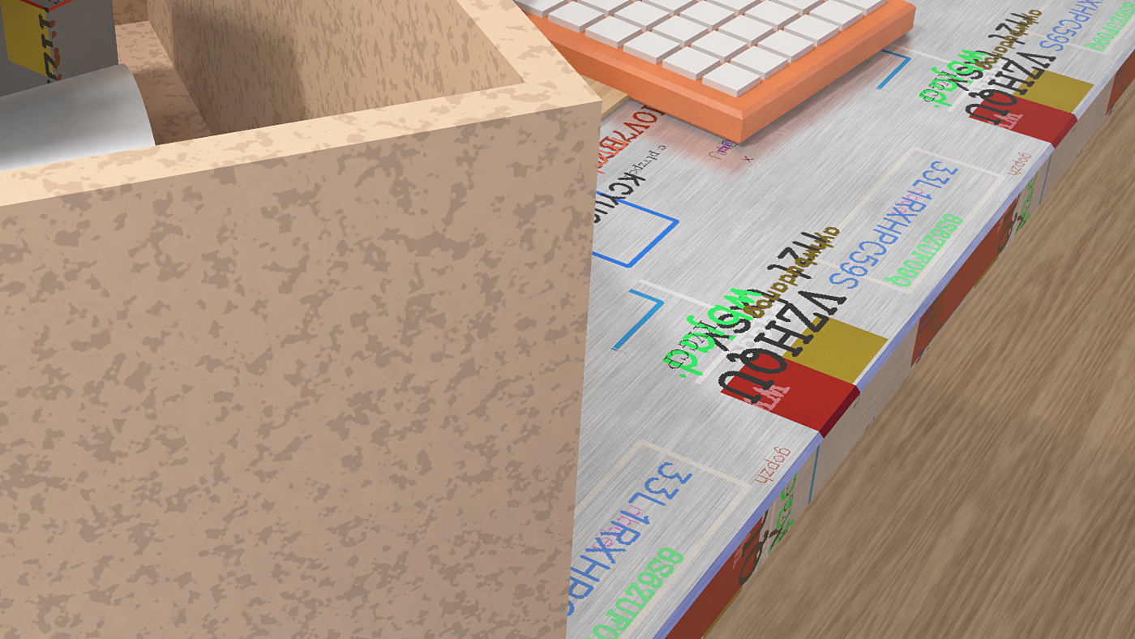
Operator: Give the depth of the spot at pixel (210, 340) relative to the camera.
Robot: Approximately 37.0 centimeters
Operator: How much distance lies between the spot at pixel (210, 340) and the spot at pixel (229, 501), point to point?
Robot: Approximately 4.3 centimeters
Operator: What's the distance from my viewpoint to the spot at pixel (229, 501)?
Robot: Approximately 39.6 centimeters
